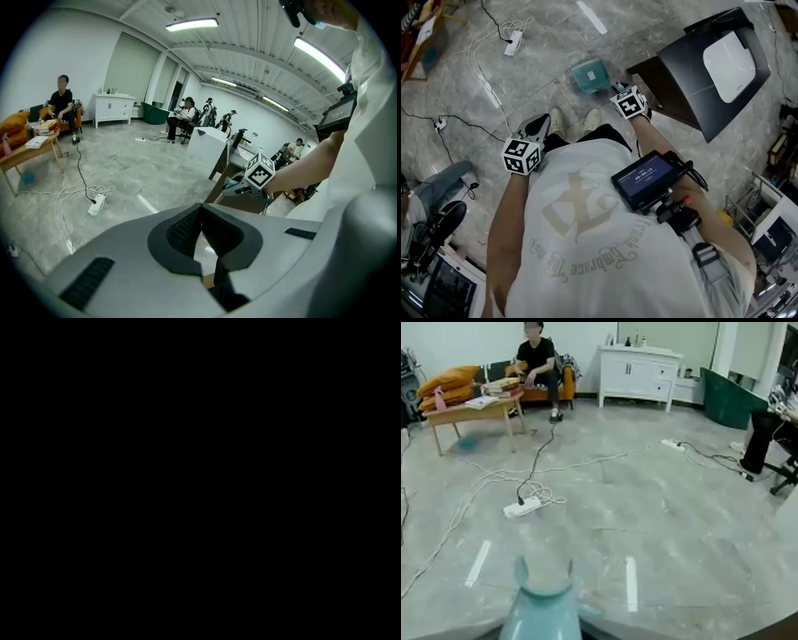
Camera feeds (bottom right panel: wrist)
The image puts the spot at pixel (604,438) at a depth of 1.9 m.
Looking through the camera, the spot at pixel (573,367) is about 2.3 m away.
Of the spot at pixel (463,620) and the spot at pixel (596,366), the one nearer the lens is the spot at pixel (463,620).
